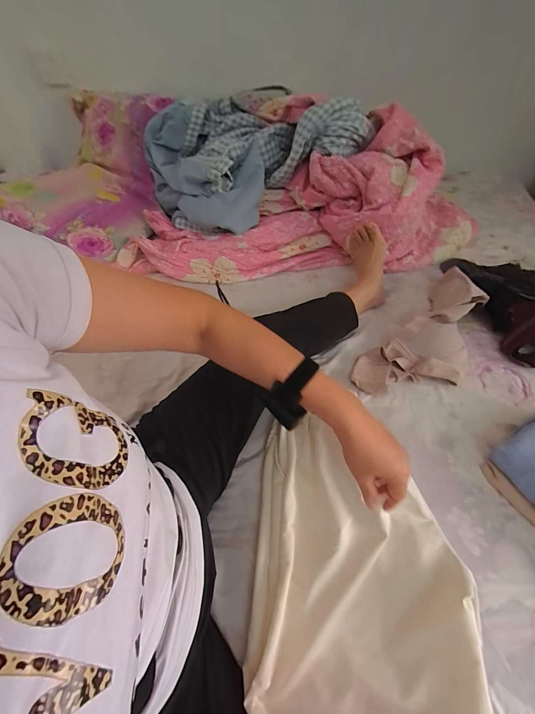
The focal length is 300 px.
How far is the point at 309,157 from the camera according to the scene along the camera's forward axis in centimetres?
72.3

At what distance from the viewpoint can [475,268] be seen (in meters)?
0.73

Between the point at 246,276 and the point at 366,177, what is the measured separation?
1.202ft

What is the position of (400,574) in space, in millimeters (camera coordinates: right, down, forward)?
(192, 315, 428)

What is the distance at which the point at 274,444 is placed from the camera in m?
0.55

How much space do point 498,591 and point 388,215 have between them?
27.96 inches

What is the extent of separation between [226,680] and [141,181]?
1.12m

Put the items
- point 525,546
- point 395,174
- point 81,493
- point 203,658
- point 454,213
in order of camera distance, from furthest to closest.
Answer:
point 454,213 → point 395,174 → point 525,546 → point 203,658 → point 81,493

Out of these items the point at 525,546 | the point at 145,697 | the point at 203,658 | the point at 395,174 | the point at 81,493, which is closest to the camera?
the point at 81,493

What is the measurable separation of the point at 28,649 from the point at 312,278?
31.13 inches

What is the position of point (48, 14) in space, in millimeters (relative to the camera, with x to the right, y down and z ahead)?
(-572, -893, 772)

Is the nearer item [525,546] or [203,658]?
[203,658]

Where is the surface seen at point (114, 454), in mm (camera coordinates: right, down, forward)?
(-109, 69, 210)

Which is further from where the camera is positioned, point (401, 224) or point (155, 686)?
point (401, 224)

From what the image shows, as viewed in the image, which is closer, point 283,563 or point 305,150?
point 283,563

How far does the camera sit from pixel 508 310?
2.039 feet

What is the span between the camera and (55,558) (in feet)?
0.49

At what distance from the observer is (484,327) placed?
2.257 feet

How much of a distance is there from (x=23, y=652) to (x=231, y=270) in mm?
774

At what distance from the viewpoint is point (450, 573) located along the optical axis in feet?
1.32

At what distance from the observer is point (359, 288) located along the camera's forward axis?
2.385 feet

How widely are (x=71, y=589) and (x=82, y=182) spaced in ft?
3.41

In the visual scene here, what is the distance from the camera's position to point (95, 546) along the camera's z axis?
172mm
